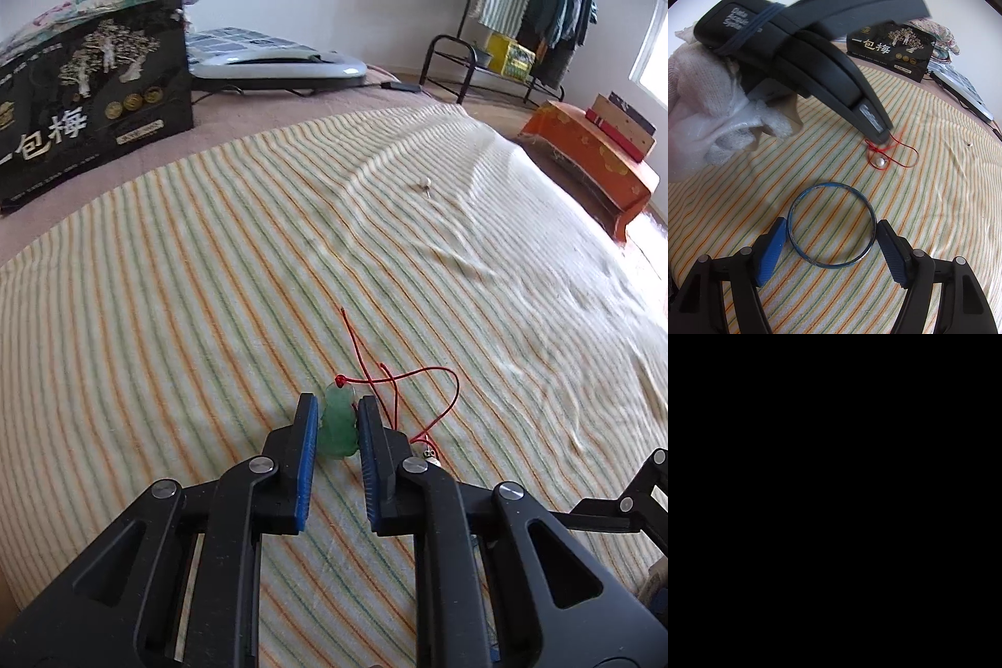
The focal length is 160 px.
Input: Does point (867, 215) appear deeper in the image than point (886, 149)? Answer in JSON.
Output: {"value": false}
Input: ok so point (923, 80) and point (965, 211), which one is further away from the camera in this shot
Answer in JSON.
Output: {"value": "point (923, 80)"}
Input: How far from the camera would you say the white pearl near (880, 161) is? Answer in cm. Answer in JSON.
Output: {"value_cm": 16.2}
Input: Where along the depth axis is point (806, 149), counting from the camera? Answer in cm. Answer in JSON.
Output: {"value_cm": 16.2}
